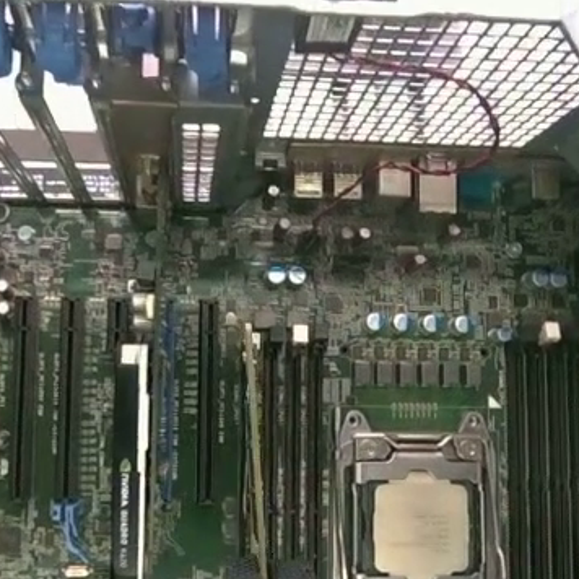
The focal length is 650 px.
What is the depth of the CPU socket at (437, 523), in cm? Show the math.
Actual span ≈ 7.4 cm
Edge pixels: (337, 522), (498, 524)
Apparent span = √((498 − 337)² + (524 − 522)²) = 161 px
Depth = focal length × actual span ÷ apparent span = 650 × 7.4 ÷ 161 = 29.9 cm
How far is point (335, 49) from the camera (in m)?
0.176
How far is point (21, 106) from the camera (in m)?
0.199
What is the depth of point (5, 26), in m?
0.169
